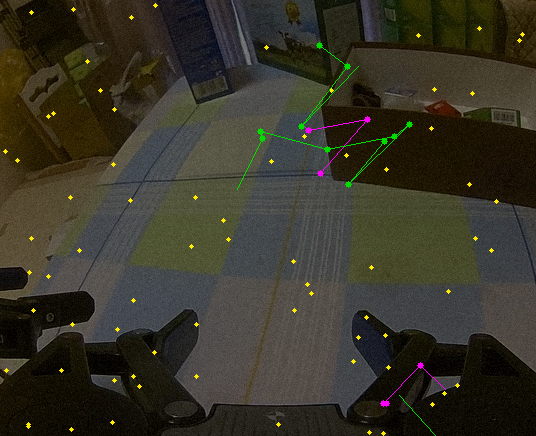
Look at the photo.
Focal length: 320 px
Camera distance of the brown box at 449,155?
About 33.4 cm from the camera.
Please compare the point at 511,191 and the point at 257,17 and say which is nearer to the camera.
The point at 511,191, by the look of it.
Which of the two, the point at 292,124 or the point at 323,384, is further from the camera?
My answer is the point at 292,124.
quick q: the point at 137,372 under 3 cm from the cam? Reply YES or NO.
NO
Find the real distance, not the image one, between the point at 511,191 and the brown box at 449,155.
I'd say 10.5 cm.
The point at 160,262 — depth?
It's roughly 41.3 cm from the lens.
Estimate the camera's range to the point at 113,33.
It's about 155.9 cm away.
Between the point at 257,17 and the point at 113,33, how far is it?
142.3 cm or so.
